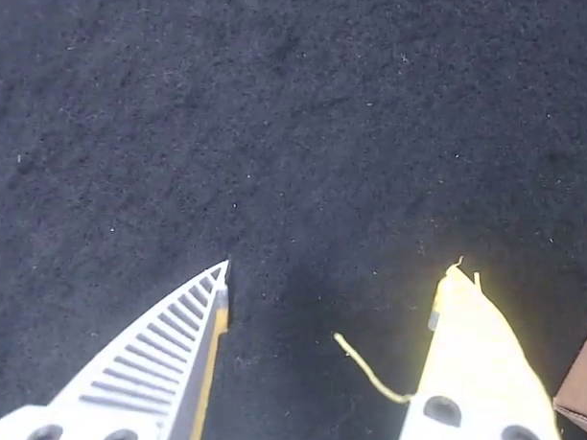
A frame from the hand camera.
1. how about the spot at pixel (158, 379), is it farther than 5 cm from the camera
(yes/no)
Yes.
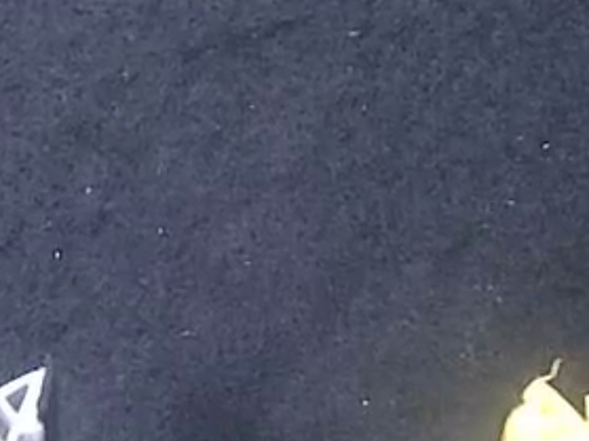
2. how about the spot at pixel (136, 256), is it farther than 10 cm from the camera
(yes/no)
Yes.
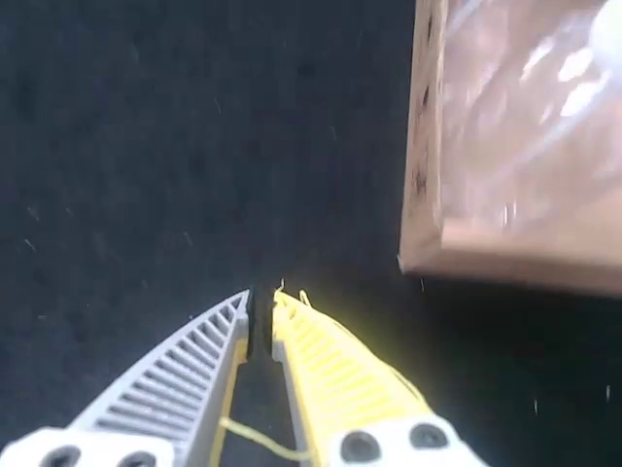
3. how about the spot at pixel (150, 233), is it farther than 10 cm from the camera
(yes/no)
Yes.
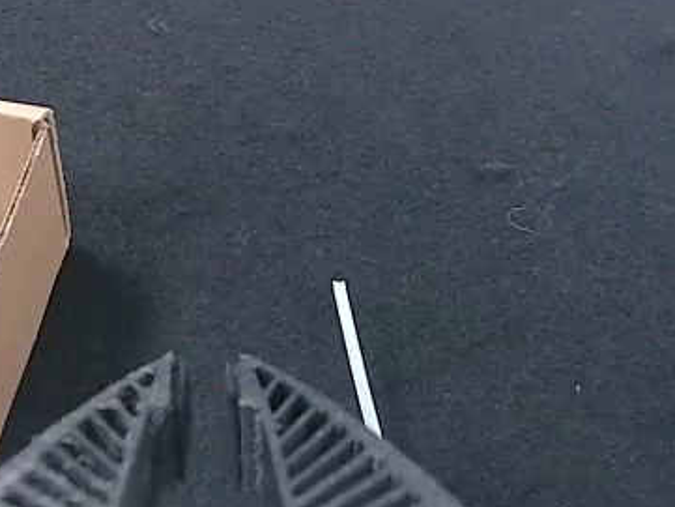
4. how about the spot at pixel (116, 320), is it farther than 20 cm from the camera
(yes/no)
Yes.
